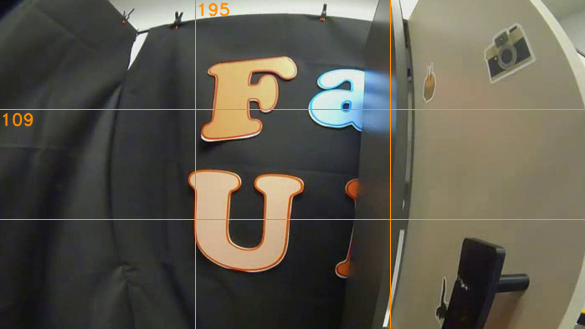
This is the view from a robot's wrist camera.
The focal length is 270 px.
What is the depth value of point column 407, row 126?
326 millimetres
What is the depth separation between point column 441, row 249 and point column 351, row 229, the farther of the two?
498 millimetres
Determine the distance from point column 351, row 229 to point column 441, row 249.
512 millimetres
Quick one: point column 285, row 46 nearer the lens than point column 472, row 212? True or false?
false
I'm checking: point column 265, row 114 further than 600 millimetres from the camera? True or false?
true
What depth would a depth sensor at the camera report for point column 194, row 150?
775 millimetres
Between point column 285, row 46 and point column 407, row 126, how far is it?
690 millimetres
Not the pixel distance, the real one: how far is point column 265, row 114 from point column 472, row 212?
682 millimetres
